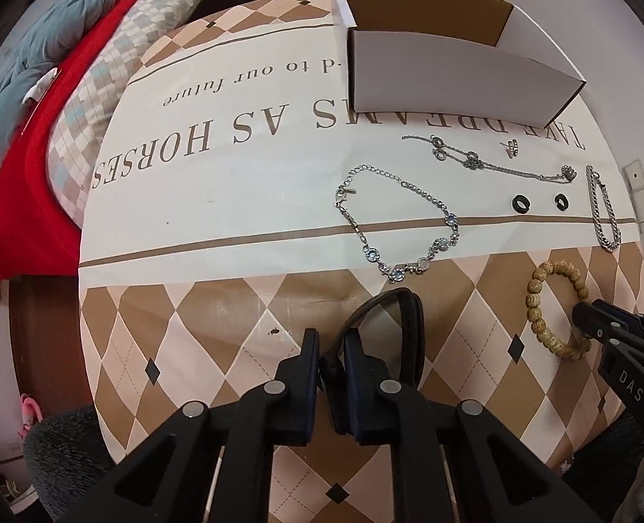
Point <216, 170> sits 0.165 metres from the camera.
Looking through the camera, point <298, 464> is about 0.127 metres away.
The distance of point <254, 117> from point <230, 316> is about 0.140 metres.
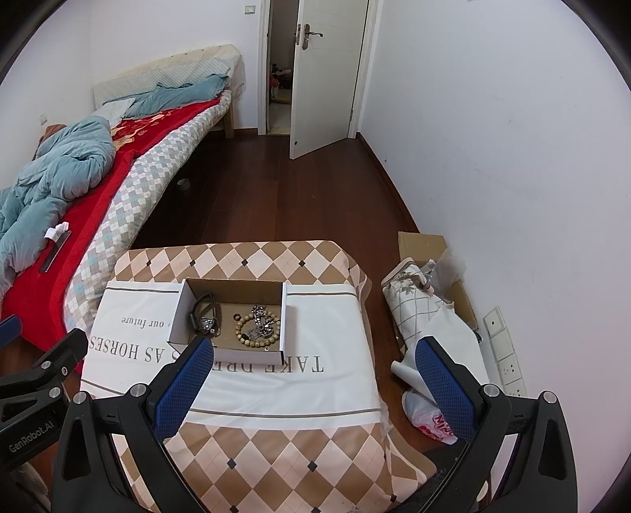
Point <211, 102> sits 1.282 metres from the camera.
Looking through the camera, point <222, 304> is about 0.434 metres away.
The distance of point <222, 304> from point <211, 102> is about 1.571 metres.
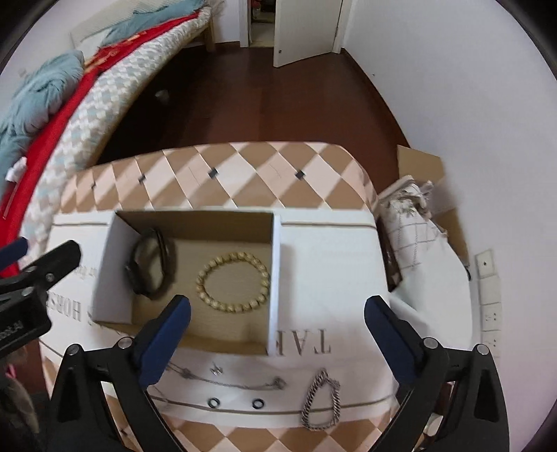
Point <399, 247> sits 0.556 metres from the camera.
Looking through the camera, point <381, 292> is about 0.237 metres away.
The distance of point <268, 360> from point <292, 74> is about 1.595 metres.
